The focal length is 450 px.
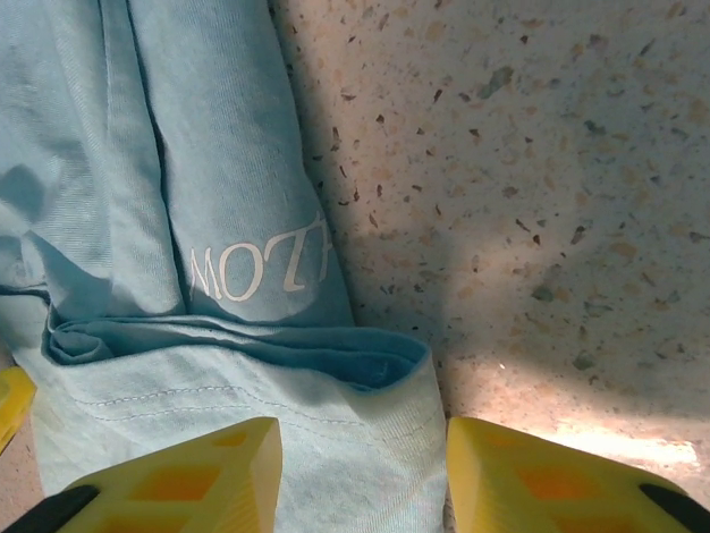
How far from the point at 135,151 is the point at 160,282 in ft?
0.120

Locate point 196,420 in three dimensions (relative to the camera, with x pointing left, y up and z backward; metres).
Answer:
(0.047, -0.046, -0.132)

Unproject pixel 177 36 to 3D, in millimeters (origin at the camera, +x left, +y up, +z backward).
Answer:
(41, 54, -104)

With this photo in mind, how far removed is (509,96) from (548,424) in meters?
0.073

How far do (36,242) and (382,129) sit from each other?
12.9cm

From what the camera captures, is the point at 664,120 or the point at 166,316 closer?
the point at 664,120

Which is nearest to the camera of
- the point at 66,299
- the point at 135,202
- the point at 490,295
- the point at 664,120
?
the point at 664,120

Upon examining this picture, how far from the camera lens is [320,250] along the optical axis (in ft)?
0.353

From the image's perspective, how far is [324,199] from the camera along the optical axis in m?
0.114

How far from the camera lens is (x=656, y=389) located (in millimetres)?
88

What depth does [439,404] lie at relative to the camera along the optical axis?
0.351 feet

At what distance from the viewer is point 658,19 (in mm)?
72

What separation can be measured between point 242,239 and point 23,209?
0.098 m

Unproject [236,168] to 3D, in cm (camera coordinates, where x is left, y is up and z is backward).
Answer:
(2.8, 2.3, -10.4)

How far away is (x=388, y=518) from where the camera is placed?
0.385ft

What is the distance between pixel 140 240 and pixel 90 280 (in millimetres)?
34

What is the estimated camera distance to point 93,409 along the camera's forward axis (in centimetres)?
13.8

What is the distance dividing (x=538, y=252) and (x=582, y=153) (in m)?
0.021

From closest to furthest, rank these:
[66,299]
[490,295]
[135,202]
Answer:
[490,295] → [135,202] → [66,299]

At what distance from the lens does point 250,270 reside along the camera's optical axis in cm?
10.9

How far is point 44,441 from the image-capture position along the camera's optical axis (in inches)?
9.06

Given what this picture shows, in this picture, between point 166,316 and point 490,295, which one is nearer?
point 490,295

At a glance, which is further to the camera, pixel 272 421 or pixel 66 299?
pixel 66 299
